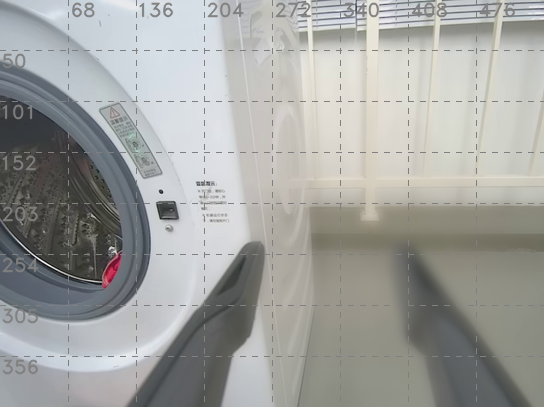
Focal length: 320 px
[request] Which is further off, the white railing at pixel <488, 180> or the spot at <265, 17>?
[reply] The white railing at pixel <488, 180>.
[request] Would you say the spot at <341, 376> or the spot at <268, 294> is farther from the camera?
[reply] The spot at <341, 376>.
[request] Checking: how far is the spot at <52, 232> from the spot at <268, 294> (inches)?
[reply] 22 in.
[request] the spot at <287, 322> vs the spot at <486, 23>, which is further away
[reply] The spot at <486, 23>.
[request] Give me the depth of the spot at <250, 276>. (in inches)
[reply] 4 in.
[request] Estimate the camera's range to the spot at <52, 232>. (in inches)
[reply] 29 in.
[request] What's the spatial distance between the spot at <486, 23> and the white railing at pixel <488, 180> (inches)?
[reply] 22 in.
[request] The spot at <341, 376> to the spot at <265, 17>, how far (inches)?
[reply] 27 in.
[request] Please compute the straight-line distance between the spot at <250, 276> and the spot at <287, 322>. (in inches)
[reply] 19 in.
